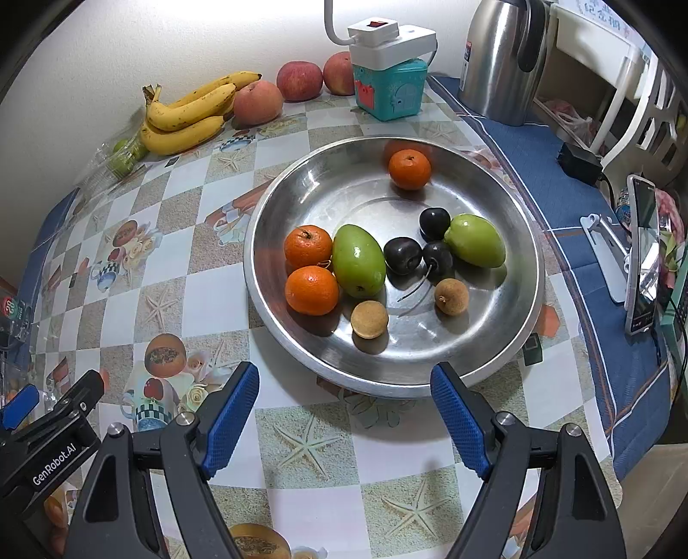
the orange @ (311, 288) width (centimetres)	3.7
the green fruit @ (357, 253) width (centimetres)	3.5
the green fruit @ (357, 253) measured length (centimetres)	5.3
